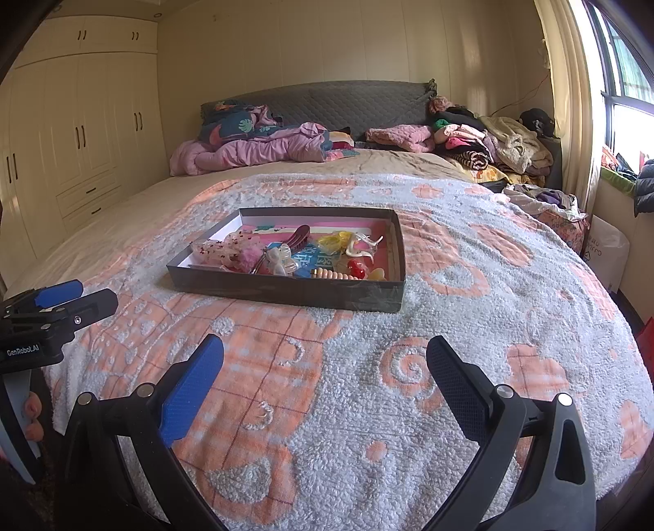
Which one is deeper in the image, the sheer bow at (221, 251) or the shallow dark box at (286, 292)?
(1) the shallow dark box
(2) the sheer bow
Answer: 2
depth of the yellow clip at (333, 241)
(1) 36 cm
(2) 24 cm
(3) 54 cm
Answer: 1
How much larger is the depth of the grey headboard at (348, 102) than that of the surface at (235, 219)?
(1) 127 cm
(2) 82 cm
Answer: 1
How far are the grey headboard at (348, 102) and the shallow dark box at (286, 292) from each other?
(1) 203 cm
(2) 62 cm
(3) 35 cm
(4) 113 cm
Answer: 1
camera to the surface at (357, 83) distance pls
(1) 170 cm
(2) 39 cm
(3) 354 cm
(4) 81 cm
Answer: 1
